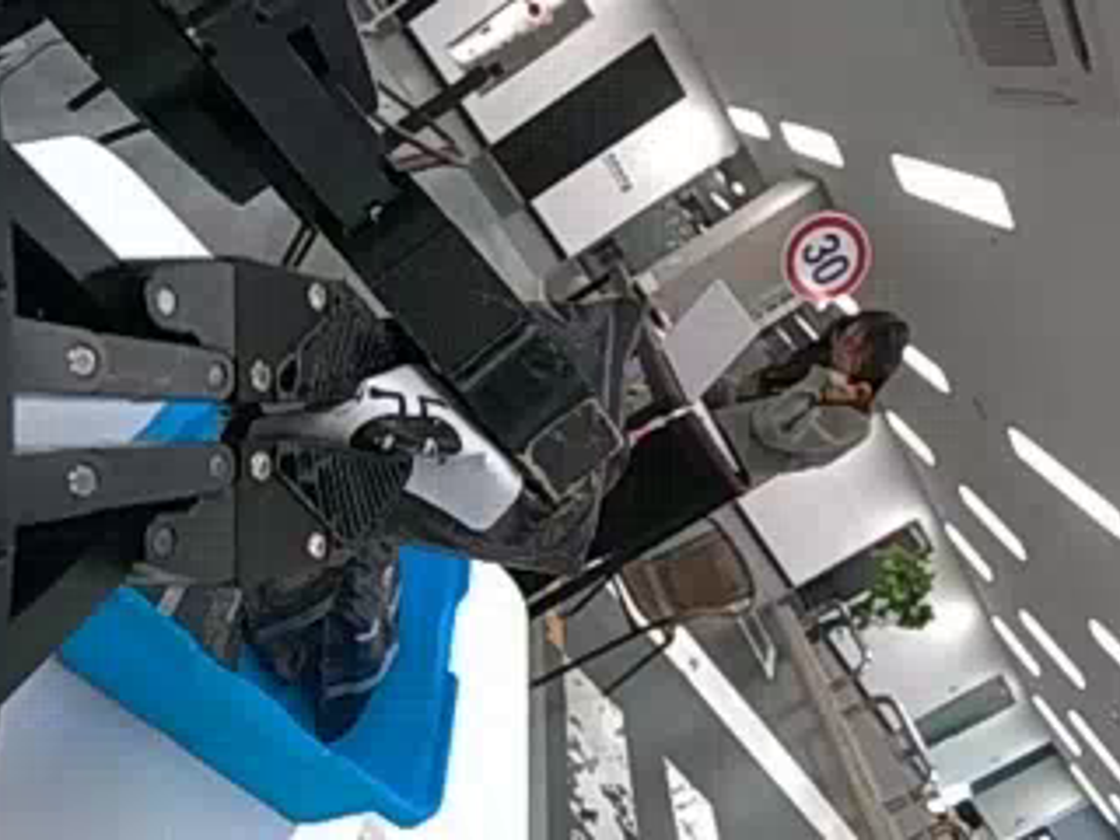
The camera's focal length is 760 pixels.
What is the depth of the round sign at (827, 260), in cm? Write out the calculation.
Physical span ≈ 41.5 cm
Opposite edges: (827, 211), (827, 299)
Span in pixels = 299 - 211 = 88 px
Depth = focal length · physical span / span in pixels = 760 · 41.5 / 88 = 358.4 cm
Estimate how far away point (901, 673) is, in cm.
742.2
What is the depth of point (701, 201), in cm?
730.3
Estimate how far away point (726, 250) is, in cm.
609.3
